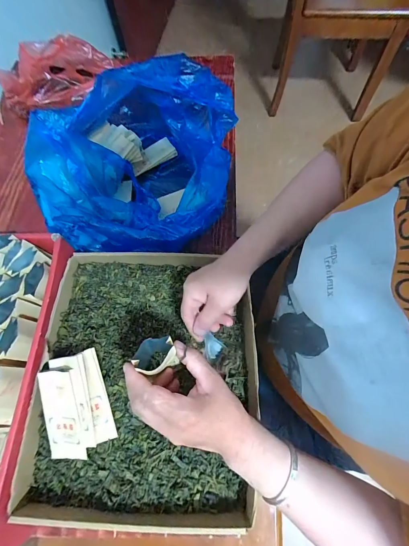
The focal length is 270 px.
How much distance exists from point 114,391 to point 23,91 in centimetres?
69.1

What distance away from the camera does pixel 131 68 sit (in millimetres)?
488

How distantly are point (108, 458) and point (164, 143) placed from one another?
1.829 feet

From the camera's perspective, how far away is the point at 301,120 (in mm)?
1376

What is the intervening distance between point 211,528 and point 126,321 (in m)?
0.263

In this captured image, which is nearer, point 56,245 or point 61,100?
point 56,245

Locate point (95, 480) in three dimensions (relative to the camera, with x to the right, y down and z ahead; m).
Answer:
(-0.132, 0.250, 0.329)

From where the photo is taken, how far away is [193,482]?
1.052 ft

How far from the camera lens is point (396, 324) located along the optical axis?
203 millimetres

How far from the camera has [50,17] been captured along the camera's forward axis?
118.9cm

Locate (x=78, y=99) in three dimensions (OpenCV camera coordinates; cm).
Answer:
(-28.9, -39.8, 62.7)

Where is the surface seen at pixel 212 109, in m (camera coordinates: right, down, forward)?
(0.014, -0.283, 0.473)

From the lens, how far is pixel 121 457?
325mm

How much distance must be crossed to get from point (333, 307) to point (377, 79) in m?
1.546

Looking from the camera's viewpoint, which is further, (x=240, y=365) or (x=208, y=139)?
(x=208, y=139)

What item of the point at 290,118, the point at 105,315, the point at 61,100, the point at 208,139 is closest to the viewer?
the point at 105,315

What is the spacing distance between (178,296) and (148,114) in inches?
15.51

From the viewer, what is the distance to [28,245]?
15.80 inches

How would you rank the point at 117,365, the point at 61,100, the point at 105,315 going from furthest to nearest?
1. the point at 61,100
2. the point at 105,315
3. the point at 117,365

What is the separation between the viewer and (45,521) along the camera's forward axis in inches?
11.65

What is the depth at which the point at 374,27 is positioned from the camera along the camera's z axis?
1.015 meters

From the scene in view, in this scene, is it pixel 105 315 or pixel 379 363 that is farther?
pixel 105 315

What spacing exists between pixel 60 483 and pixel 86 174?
1.479 feet
